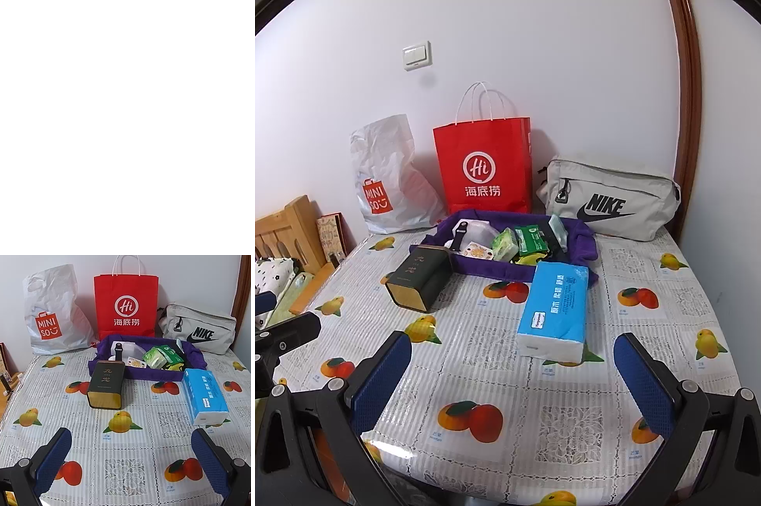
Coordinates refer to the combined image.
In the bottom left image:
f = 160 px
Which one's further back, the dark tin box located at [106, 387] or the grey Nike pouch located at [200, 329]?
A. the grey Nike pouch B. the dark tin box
A.
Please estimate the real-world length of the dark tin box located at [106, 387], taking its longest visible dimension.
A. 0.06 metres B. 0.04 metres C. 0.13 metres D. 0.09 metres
C.
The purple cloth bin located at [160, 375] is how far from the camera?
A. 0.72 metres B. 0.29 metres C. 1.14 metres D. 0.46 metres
D.
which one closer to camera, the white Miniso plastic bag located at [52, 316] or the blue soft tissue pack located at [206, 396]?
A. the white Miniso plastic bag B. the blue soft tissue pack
B.
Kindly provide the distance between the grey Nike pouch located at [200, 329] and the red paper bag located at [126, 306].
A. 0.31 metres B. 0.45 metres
A.
